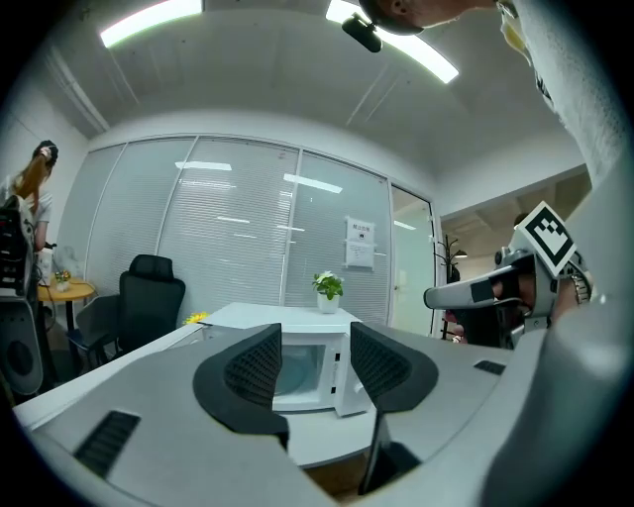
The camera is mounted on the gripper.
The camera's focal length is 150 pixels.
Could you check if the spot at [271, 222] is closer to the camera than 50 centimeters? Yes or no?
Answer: No.
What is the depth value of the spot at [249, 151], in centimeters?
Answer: 126.5
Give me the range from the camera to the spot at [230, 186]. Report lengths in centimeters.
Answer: 117.4
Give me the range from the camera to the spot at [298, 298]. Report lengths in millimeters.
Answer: 1234
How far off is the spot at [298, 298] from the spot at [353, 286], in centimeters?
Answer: 53.7
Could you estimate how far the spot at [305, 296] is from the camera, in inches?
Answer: 49.3
